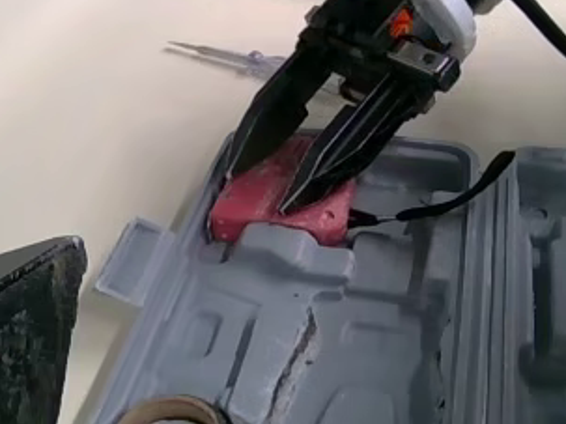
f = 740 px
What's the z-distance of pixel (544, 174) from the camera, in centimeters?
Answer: Around 31.6 centimeters.
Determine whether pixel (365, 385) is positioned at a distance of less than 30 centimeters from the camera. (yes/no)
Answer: Yes
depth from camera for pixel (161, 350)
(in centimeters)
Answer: Maybe 26.9 centimeters.
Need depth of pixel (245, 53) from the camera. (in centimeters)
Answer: Depth: 44.8 centimeters.
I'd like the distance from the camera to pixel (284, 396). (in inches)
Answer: 9.9 inches from the camera.
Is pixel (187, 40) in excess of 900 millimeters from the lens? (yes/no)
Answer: No
